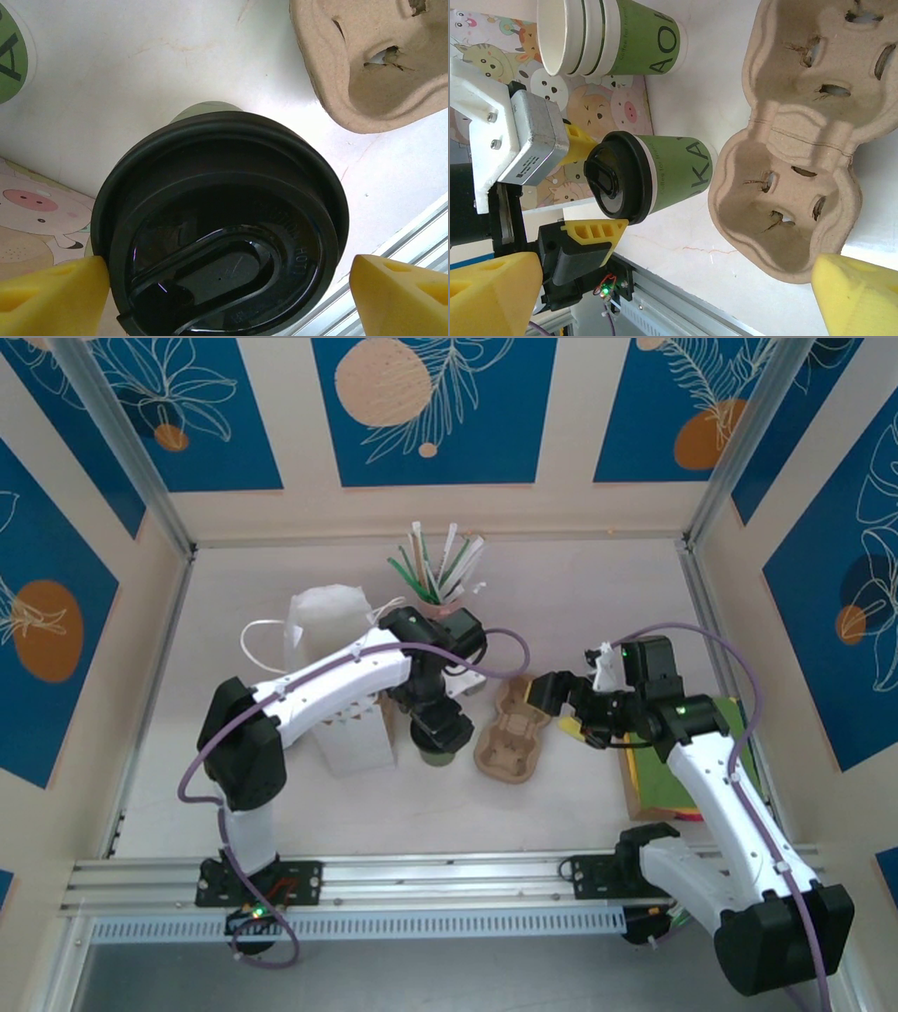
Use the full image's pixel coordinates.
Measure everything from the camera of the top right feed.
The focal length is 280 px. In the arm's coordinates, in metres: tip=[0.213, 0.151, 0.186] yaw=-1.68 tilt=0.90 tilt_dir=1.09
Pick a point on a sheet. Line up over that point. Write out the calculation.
Sheet: pixel (604, 105)
Where the gripper would land: (832, 196)
Offset right in the image ≈ -0.251 m
Offset up in the image ≈ 0.064 m
Image right, in the arm's axes = (cos(yaw), sin(yaw)) = (cos(-1.68), sin(-1.68)) = (-0.109, -0.994)
Image up, in the arm's axes = (-sin(yaw), cos(yaw)) = (0.994, -0.109)
Move = offset right * image right + offset up * image up = -0.251 * (-0.109, -0.994) + 0.064 * (0.994, -0.109) = (0.091, 0.243) m
New position = tip + move = (0.213, 0.151) + (0.091, 0.243) = (0.304, 0.394) m
Distance to move = sqrt(0.091^2 + 0.243^2) = 0.259 m
Lined up to begin with (within 0.02 m)? 0.259 >= 0.02, so no
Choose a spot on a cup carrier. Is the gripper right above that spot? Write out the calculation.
Cup carrier: pixel (786, 175)
Where the gripper would land: (832, 196)
Offset right in the image ≈ -0.046 m
Offset up in the image ≈ 0.002 m
Image right, in the arm's axes = (cos(yaw), sin(yaw)) = (cos(-1.68), sin(-1.68)) = (-0.109, -0.994)
Image up, in the arm's axes = (-sin(yaw), cos(yaw)) = (0.994, -0.109)
Move = offset right * image right + offset up * image up = -0.046 * (-0.109, -0.994) + 0.002 * (0.994, -0.109) = (0.007, 0.046) m
New position = tip + move = (0.213, 0.151) + (0.007, 0.046) = (0.220, 0.197) m
Distance to move = sqrt(0.007^2 + 0.046^2) = 0.047 m
Lined up (within 0.02 m)? 0.047 >= 0.02, so no
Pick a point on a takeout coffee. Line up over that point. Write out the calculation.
Takeout coffee: pixel (660, 175)
Where the gripper would land: (832, 196)
Offset right in the image ≈ -0.116 m
Offset up in the image ≈ 0.001 m
Image right, in the arm's axes = (cos(yaw), sin(yaw)) = (cos(-1.68), sin(-1.68)) = (-0.109, -0.994)
Image up, in the arm's axes = (-sin(yaw), cos(yaw)) = (0.994, -0.109)
Move = offset right * image right + offset up * image up = -0.116 * (-0.109, -0.994) + 0.001 * (0.994, -0.109) = (0.014, 0.115) m
New position = tip + move = (0.213, 0.151) + (0.014, 0.115) = (0.227, 0.266) m
Distance to move = sqrt(0.014^2 + 0.115^2) = 0.116 m
Lined up to begin with (within 0.02 m)? 0.116 >= 0.02, so no
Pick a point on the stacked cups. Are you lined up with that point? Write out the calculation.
Stacked cups: pixel (618, 35)
Where the gripper would land: (832, 196)
Offset right in the image ≈ -0.174 m
Offset up in the image ≈ 0.124 m
Image right, in the arm's axes = (cos(yaw), sin(yaw)) = (cos(-1.68), sin(-1.68)) = (-0.109, -0.994)
Image up, in the arm's axes = (-sin(yaw), cos(yaw)) = (0.994, -0.109)
Move = offset right * image right + offset up * image up = -0.174 * (-0.109, -0.994) + 0.124 * (0.994, -0.109) = (0.142, 0.159) m
New position = tip + move = (0.213, 0.151) + (0.142, 0.159) = (0.355, 0.310) m
Distance to move = sqrt(0.142^2 + 0.159^2) = 0.213 m
Lined up (within 0.02 m)? 0.213 >= 0.02, so no
